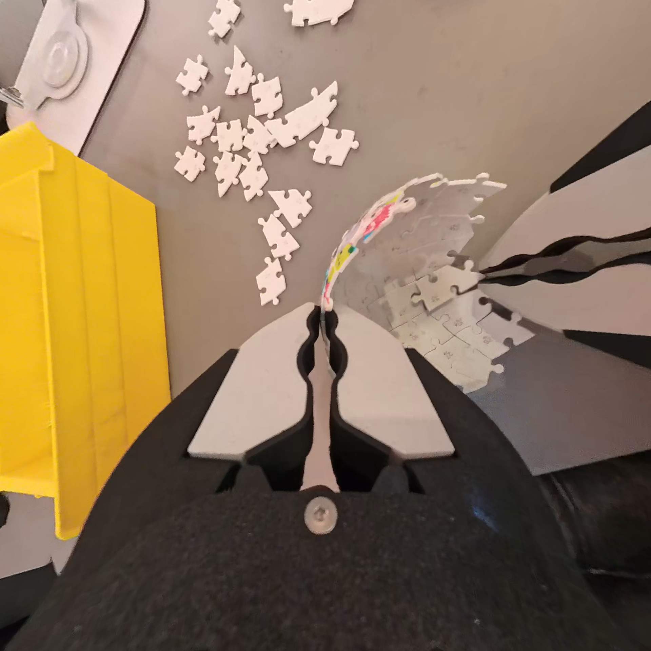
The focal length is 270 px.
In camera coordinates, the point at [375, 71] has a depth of 21 cm.
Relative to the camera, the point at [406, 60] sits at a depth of 21 cm.
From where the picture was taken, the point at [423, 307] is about 19 cm away.
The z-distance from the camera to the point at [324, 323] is 12 cm.
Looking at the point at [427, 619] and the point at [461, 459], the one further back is the point at [461, 459].
